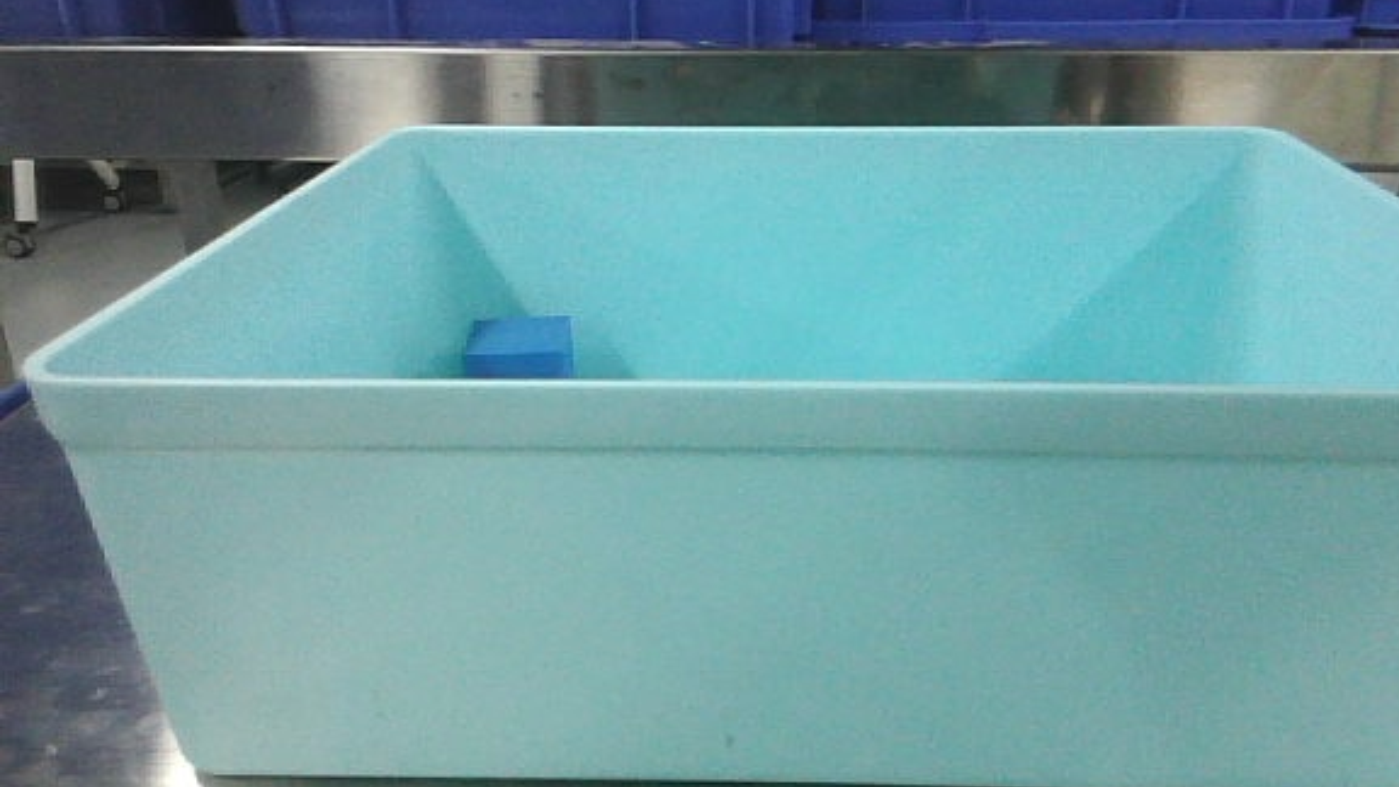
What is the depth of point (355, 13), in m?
0.69
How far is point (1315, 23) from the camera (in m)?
0.76
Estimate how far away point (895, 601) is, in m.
0.24
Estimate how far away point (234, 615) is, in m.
0.25
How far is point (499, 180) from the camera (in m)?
0.44
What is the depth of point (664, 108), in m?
0.62
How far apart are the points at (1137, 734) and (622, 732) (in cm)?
11.0
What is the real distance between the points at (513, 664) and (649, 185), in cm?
23.6
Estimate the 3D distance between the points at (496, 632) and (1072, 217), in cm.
27.9
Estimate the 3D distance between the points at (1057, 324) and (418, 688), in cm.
28.5
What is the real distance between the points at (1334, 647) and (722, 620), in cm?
12.4
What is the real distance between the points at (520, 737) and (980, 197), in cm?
26.7
